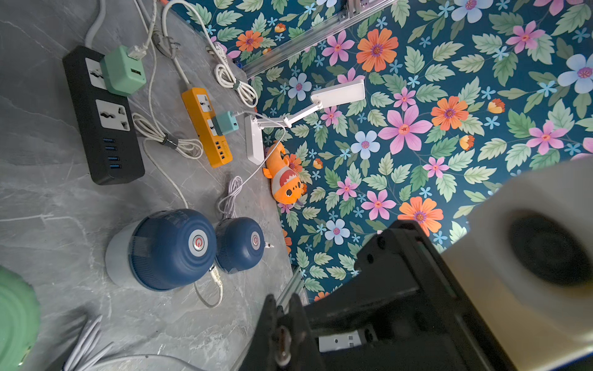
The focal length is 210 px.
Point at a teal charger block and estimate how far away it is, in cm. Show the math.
Position in the image: (124, 76)
Edges: (105, 84), (140, 60)
Apparent span = √((140 - 105)² + (84 - 60)²) = 42 px
Physical span ≈ 5.2 cm
Depth = focal length × physical span / apparent span = 210 × 5.2 / 42 = 26.0 cm
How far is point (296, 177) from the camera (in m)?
0.709
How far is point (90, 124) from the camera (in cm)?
24.7
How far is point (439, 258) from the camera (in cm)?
10.8
